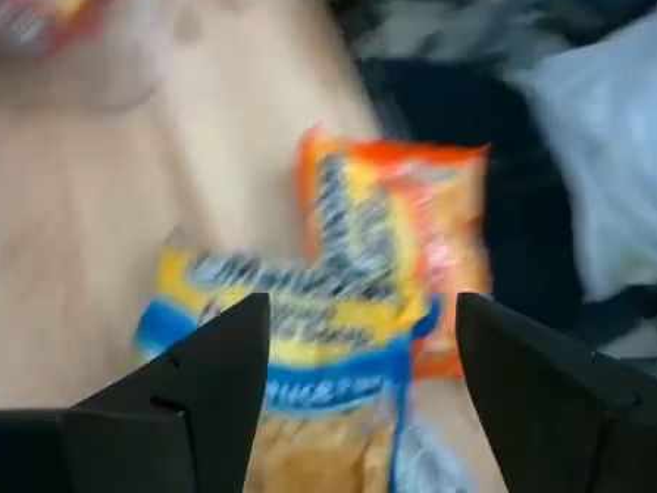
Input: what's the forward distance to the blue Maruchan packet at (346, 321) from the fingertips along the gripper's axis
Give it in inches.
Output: Around 3.5 inches forward.
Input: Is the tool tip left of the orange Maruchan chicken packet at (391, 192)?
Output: Yes
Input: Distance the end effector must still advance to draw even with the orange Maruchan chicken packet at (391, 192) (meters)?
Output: I'd say 0.149 meters.
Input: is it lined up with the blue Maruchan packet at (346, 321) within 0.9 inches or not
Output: No
